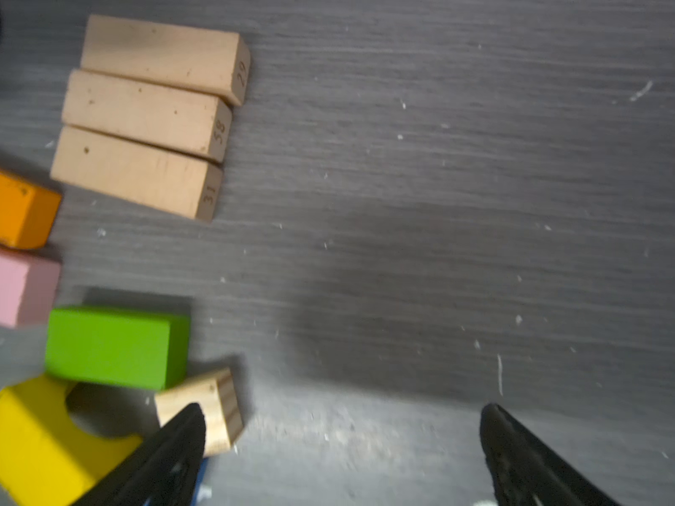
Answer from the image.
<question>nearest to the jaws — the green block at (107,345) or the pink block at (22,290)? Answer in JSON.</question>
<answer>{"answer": "green block"}</answer>
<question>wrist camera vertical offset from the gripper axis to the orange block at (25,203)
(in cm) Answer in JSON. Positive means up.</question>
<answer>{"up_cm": 4.8}</answer>
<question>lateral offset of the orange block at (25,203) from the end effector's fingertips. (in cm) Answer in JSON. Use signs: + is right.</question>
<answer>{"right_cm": -15.0}</answer>
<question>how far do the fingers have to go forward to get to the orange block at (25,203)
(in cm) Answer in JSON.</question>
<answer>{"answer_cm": 7.0}</answer>
